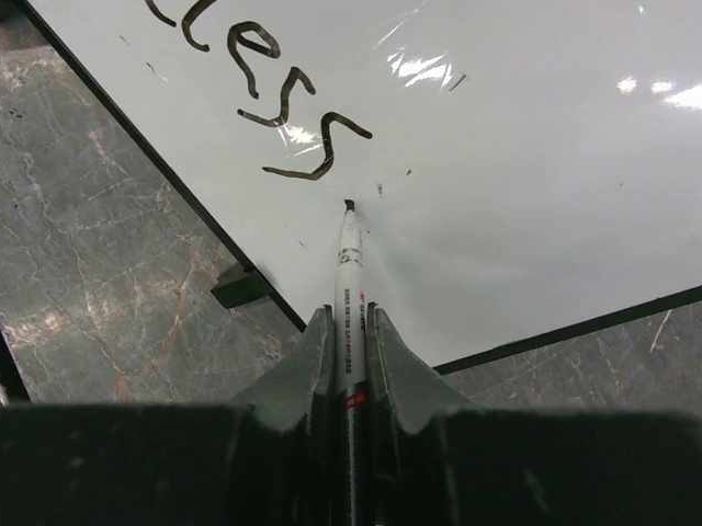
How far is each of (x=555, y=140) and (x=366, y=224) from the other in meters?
0.075

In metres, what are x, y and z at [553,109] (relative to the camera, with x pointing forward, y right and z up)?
(0.143, 0.062, 0.047)

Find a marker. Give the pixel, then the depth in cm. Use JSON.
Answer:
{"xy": [347, 263], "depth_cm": 16.1}

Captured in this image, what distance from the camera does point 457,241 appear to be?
0.180 meters

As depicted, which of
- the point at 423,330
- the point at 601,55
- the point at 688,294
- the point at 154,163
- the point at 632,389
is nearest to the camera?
the point at 601,55

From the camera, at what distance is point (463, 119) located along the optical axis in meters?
0.154

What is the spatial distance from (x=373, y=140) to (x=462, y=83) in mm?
36

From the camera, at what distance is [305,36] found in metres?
0.157

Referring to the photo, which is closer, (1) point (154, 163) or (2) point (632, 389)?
(1) point (154, 163)

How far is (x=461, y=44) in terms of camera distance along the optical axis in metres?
0.142

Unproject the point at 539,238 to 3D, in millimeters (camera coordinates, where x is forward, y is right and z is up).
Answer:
(167, 67, 9)

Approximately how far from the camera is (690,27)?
121mm

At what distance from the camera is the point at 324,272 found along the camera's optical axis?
0.695ft

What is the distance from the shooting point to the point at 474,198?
16.8 cm

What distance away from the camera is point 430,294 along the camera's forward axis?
0.649ft

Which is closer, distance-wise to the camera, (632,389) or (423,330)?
(423,330)

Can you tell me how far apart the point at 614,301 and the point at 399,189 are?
0.089m

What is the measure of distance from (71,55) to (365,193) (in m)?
0.135
